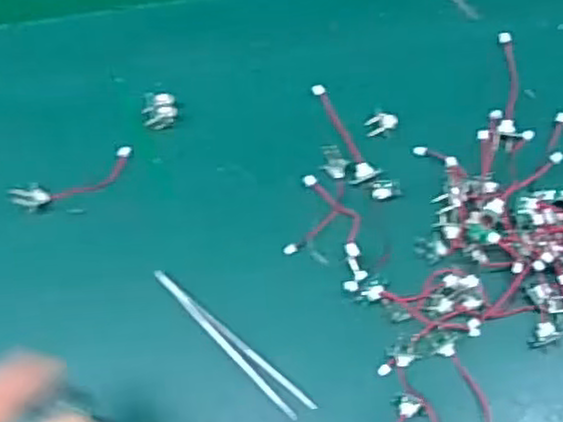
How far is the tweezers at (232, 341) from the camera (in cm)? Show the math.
Opposite edges: (156, 270), (308, 410)
Physical size across the line of sight ≈ 10.0 cm
Size in pixels = √((308 − 156)² + (410 − 270)²) = 207 px
Focal length ≈ 720 px
Depth = focal length × physical size ÷ size in pixels = 720 × 10.0 ÷ 207 = 34.8 cm
